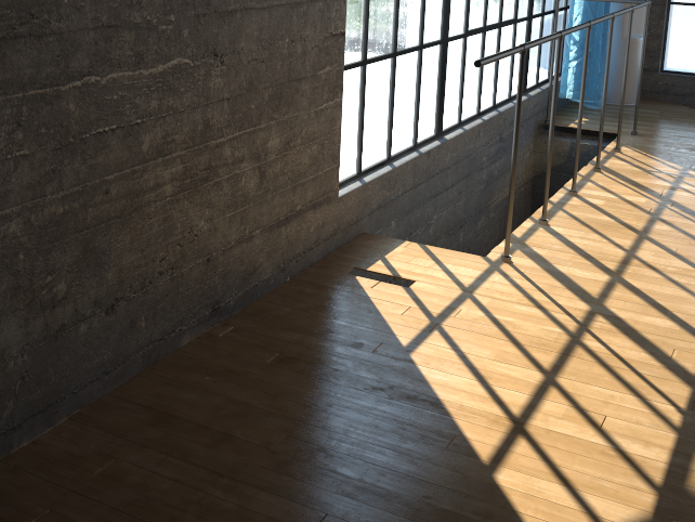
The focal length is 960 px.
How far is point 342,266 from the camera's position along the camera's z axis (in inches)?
143

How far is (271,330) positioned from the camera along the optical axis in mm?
3059

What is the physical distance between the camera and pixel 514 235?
4.08 meters

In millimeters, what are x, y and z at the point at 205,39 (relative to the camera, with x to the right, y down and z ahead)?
(-410, -635, 2689)

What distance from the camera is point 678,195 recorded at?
481 cm

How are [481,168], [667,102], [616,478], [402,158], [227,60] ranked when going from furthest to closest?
[667,102] > [481,168] > [402,158] > [227,60] > [616,478]

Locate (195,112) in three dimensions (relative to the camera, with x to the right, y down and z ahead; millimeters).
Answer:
(-440, -427, 2723)

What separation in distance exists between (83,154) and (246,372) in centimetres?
82

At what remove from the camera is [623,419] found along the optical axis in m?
2.68

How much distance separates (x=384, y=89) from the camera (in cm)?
1782

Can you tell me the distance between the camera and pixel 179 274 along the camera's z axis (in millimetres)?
2824

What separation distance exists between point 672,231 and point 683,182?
90cm

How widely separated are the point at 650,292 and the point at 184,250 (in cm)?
172

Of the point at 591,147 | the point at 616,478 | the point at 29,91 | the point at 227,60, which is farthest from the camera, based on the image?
the point at 591,147

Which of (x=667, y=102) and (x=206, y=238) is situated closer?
(x=206, y=238)

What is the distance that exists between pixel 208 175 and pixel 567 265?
5.17ft

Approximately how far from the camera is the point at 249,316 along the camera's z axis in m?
3.15

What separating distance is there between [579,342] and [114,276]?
1.47 m

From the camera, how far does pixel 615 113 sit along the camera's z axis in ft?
22.2

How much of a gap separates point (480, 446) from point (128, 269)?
3.34ft

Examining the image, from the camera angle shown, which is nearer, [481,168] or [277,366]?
[277,366]

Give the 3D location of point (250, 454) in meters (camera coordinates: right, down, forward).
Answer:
(-0.24, 0.46, 2.39)

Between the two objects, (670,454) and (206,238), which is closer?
(670,454)
